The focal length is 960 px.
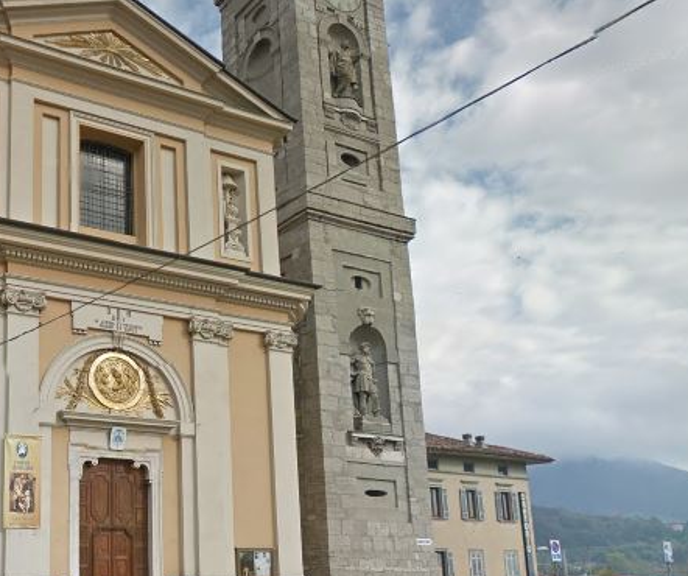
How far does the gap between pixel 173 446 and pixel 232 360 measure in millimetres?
2563

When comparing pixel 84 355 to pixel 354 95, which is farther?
pixel 354 95

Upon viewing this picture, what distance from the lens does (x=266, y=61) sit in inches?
1230

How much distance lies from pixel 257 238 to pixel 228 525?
7181 mm

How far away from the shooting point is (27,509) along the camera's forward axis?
18410mm

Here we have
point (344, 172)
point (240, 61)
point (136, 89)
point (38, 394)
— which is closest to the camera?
point (38, 394)

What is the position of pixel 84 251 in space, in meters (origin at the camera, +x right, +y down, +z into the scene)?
(-5.40, -0.78, 20.34)

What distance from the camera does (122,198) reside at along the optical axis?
75.8ft

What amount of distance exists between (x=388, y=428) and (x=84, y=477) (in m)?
9.98

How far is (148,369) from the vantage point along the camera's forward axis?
2115 centimetres

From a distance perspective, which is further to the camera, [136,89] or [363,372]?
[363,372]

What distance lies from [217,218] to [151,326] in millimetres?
3686

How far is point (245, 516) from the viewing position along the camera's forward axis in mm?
21666

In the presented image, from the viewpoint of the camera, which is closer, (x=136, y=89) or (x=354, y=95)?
(x=136, y=89)

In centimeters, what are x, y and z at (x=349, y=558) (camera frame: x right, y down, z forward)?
(16, 705, 2525)

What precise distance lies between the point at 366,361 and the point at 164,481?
28.0 feet

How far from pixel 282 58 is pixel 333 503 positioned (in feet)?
45.6

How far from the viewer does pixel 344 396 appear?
87.6 ft

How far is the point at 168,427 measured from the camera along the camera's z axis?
21.0 m

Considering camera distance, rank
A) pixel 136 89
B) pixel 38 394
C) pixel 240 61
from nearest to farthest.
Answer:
pixel 38 394 < pixel 136 89 < pixel 240 61

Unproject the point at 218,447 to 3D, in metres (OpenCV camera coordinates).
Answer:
(-2.75, 3.51, 21.41)

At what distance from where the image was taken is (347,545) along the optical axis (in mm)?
25350

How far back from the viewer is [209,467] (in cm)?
2115
